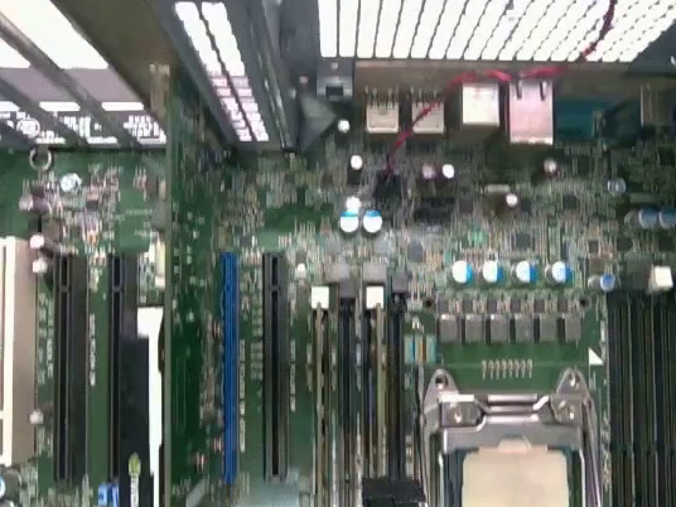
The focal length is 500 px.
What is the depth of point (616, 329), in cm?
20.7
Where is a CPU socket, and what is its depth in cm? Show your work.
Position in the image: (513, 466)
Opposite edges: (420, 464), (600, 464)
Apparent size = 600 - 420 = 180 px
Actual size ≈ 7.6 cm
Distance from the camera = focal length · actual size / apparent size = 500 · 7.6 / 180 = 21.1 cm
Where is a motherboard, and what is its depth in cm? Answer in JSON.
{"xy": [513, 201], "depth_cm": 19.9}
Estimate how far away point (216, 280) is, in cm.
18.2
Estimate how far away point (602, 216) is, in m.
0.213
